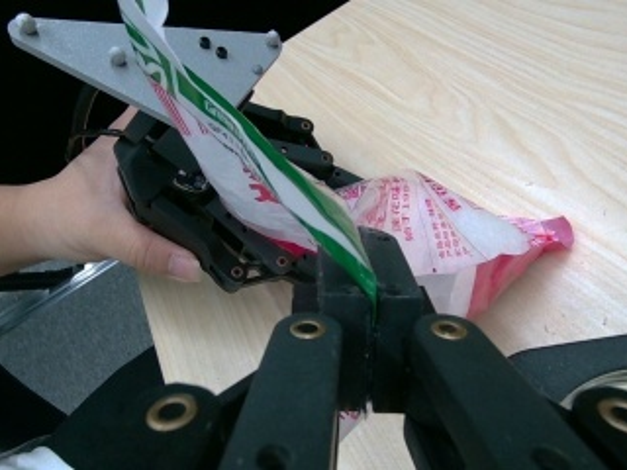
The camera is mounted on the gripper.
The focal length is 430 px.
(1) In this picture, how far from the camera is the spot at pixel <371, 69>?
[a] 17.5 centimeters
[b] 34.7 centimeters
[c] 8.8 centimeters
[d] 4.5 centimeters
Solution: b
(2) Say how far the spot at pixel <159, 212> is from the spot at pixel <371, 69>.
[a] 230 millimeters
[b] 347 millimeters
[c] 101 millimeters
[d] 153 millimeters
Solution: a
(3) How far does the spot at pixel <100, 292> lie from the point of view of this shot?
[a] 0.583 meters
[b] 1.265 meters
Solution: b
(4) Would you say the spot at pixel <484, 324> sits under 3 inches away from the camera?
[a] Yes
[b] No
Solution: b
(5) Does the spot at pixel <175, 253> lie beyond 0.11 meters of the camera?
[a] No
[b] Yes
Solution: b
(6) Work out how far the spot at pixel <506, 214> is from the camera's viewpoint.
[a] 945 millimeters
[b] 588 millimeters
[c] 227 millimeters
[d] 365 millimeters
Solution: c
